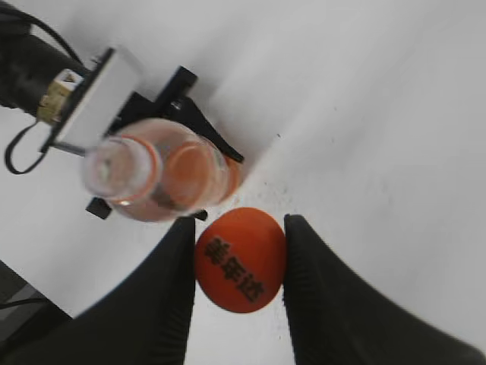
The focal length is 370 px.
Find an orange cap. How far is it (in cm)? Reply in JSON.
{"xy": [240, 258], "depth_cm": 10.7}
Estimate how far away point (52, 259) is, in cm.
40.2
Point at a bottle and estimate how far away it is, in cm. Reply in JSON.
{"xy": [156, 171], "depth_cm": 16.3}
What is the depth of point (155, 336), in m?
0.066
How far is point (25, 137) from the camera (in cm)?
40.9
